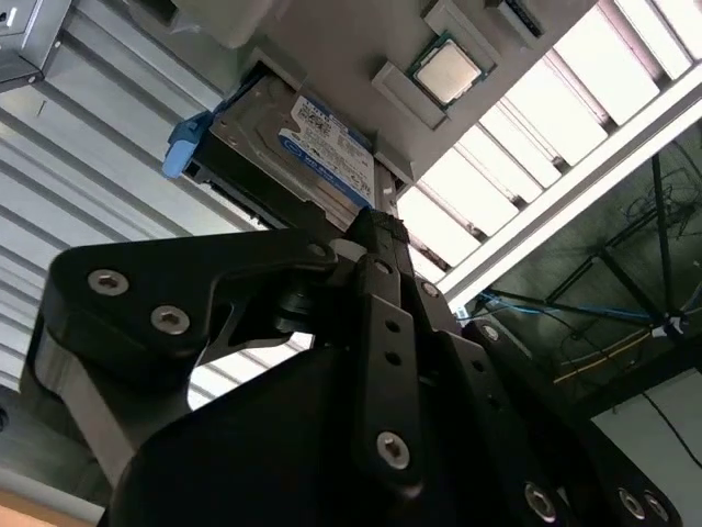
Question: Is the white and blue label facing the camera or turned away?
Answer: It's facing the camera.

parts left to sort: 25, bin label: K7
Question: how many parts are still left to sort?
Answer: 25 parts

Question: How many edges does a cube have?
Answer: 12 edges

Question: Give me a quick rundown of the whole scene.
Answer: A black mechanical gripper with silver screws fills the lower part of the view. Beyond it are a hard drive with a blue-ended caddy and a square processor on a grey surface. Ribbed metal runs along the left, with bright white slats and a pale frame on the right, and cables and dark struts beyond that.

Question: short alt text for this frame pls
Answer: Black gripper above a hard drive and a processor

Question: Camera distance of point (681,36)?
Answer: 27.6 centimeters

